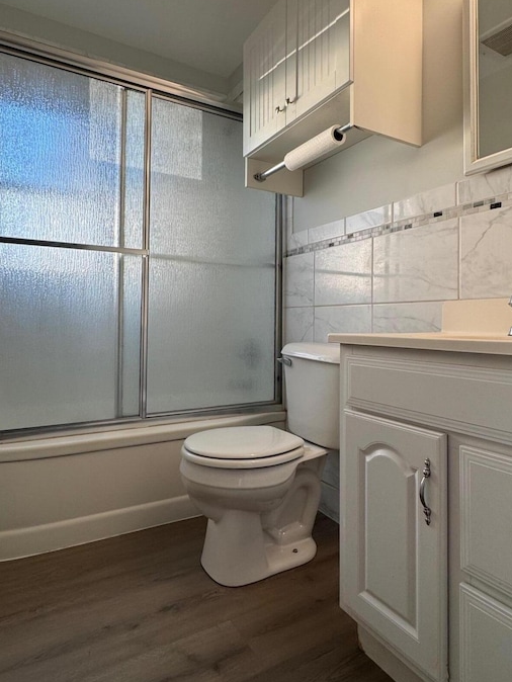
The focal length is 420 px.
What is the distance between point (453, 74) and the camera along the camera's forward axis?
4.04ft

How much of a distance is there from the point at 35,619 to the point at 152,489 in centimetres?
60

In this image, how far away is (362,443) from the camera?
0.97 m

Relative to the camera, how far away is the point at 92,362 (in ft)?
5.76

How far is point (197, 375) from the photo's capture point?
1960mm

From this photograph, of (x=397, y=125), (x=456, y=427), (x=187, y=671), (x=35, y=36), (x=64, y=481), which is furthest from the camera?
(x=35, y=36)

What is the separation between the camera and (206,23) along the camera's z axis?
79.1 inches

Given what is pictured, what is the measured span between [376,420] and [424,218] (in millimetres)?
763

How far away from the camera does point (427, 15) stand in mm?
1301

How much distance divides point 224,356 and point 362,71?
1300 millimetres

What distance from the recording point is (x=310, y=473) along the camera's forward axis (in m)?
1.56

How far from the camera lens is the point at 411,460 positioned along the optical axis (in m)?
0.84

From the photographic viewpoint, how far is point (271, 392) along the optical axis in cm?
218

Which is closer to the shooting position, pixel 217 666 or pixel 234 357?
pixel 217 666

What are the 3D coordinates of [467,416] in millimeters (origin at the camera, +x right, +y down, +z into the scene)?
(372, 130, 737)

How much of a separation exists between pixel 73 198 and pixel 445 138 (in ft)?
4.62

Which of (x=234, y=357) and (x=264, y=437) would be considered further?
(x=234, y=357)

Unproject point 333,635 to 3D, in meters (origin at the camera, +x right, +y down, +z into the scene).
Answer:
(0.21, 0.78, 1.16)

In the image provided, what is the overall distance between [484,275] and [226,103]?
148 centimetres

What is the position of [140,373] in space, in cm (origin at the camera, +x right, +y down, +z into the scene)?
(-50, 14, 183)

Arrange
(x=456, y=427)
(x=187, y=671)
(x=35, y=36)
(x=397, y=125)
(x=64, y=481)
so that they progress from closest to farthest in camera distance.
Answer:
(x=456, y=427) < (x=187, y=671) < (x=397, y=125) < (x=64, y=481) < (x=35, y=36)

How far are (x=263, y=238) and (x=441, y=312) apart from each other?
1.08 metres

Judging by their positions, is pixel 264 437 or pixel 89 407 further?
pixel 89 407
